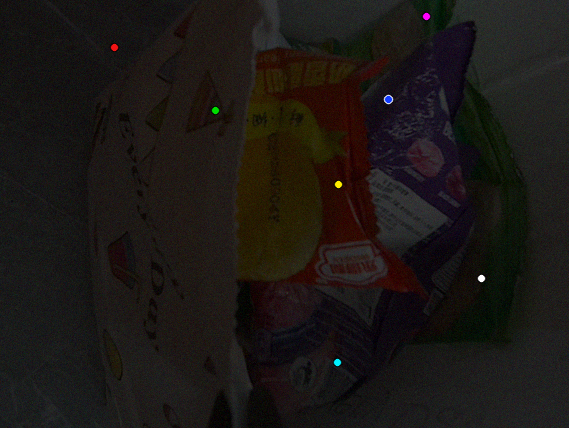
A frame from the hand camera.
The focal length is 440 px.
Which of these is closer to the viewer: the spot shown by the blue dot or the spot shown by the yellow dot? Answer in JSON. {"value": "spot shown by the yellow dot"}
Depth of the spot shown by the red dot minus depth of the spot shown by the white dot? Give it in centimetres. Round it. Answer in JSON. {"value_cm": 15}
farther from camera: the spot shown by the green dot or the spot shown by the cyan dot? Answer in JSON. {"value": "spot shown by the cyan dot"}
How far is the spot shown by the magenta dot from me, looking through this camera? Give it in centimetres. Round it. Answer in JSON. {"value_cm": 23}
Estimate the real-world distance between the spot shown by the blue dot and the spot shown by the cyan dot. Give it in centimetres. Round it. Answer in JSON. {"value_cm": 9}
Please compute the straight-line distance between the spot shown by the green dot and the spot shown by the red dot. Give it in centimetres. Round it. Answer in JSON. {"value_cm": 31}
